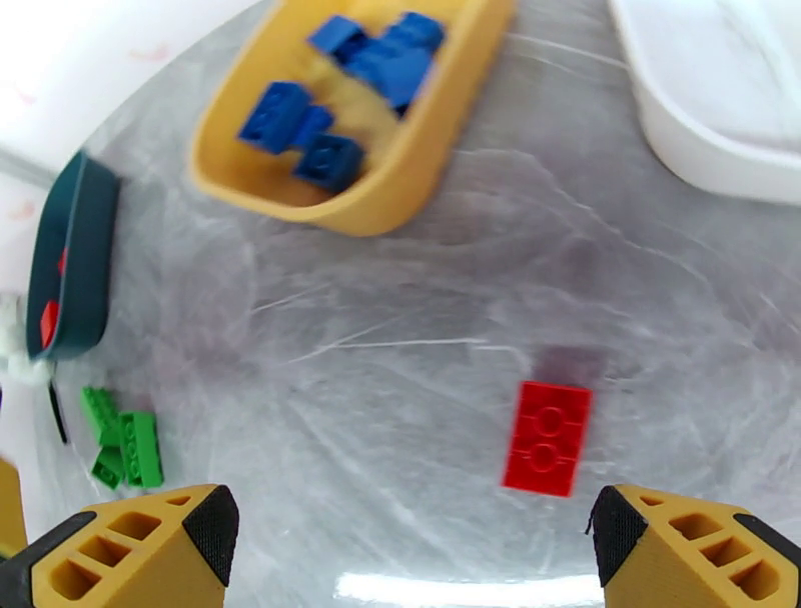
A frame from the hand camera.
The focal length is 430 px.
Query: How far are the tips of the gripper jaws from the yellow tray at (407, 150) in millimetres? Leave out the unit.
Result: 139
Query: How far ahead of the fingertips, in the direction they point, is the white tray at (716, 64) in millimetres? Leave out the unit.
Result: 166
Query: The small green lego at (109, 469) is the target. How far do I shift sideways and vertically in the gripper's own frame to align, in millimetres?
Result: left 282; down 183
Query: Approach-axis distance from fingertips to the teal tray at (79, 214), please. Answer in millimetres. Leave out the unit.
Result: 270
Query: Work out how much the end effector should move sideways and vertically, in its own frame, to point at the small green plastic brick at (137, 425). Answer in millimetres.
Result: left 218; down 123
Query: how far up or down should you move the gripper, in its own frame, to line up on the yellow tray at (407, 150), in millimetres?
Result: up 65
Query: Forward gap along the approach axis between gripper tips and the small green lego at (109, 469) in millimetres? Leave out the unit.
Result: 132
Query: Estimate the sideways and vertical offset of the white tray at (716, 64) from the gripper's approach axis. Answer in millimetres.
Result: right 191; up 142
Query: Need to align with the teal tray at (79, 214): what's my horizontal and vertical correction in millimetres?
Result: left 342; up 23
